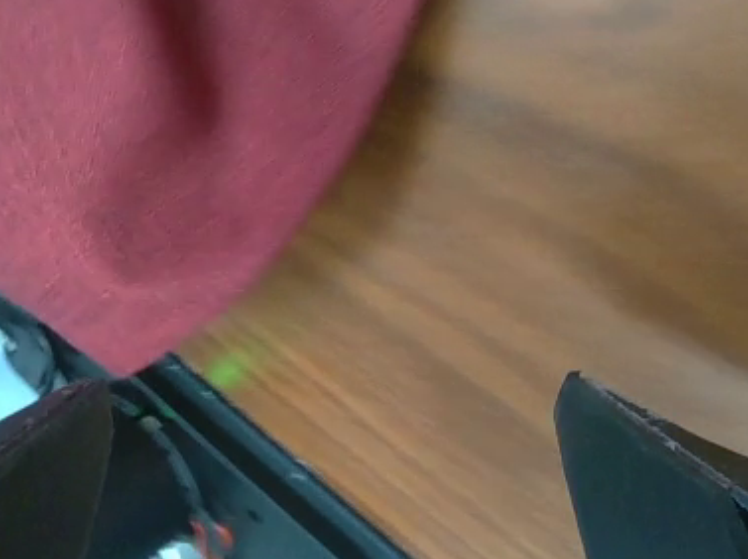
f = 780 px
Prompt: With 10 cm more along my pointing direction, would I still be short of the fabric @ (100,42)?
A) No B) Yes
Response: A

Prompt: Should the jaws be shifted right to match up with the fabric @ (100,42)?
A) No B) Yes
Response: A

